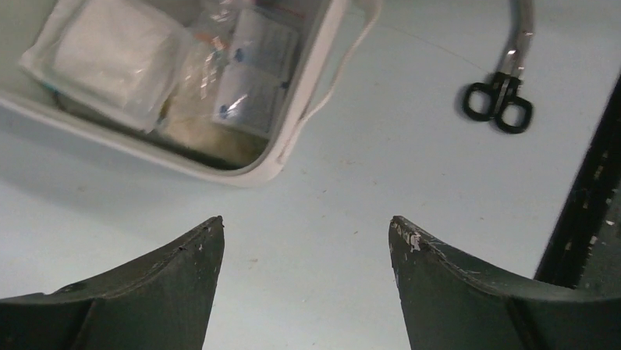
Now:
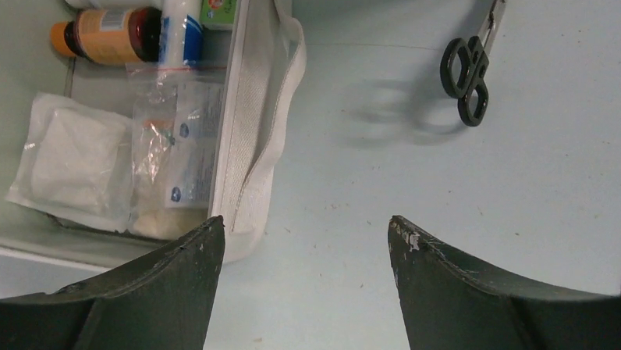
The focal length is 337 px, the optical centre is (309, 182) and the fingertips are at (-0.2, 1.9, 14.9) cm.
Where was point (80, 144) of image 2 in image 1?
[123, 34]
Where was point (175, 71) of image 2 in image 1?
out of view
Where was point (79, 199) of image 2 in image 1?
[113, 88]
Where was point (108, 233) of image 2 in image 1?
[125, 130]
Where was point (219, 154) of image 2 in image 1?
[292, 103]
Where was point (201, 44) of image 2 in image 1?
out of view
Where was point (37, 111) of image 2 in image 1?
out of view
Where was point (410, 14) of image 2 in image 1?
[465, 30]
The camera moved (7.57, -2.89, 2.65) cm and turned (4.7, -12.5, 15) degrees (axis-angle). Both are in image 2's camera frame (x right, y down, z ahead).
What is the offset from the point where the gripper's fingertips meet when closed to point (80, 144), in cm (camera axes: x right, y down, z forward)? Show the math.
Same point in image 1: (123, 34)
Lens distortion: small
Corrected for the turn = (123, 34) rotated by (-4.7, 12.5, -15) degrees = (189, 115)
Shift in x = 189 - 80 = 109 px
Pixels from centre = 189 - 309 = -120 px
Depth = (focal length × move right - pixels from centre × move ahead) / shift = (337 × 7.57 - (-120) × 2.65) / 109 = (2551.09 - (-318)) / 109 = 2869.09 / 109 = 26.3 cm
Right of the camera = (x - centre x) × depth / focal length = (80 - 309) × 26.3 / 337 = -17.9 cm
Down from the camera = (y - centre y) × depth / focal length = (144 - 182) × 26.3 / 337 = -3.0 cm
From the fingertips = (right, down, depth) - fingertips = (-17.9, -3.0, 26.3) - (-0.2, 1.9, 14.9) = (-17.7, -4.9, 11.4) cm
If I closed now, would that point be between the fingertips? no
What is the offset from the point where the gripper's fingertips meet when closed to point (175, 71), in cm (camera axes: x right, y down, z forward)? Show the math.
Same point in image 1: out of view, so can't triangulate
Depth ≈ 25.9 cm
Right of the camera = (x - centre x) × depth / focal length = (175 - 309) × 25.9 / 337 = -10.3 cm
Down from the camera = (y - centre y) × depth / focal length = (71 - 182) × 25.9 / 337 = -8.5 cm
From the fingertips = (right, down, depth) - fingertips = (-10.3, -8.5, 25.9) - (-0.2, 1.9, 14.9) = (-10.1, -10.4, 11.0) cm
If I closed now, would that point be between the fingertips? no
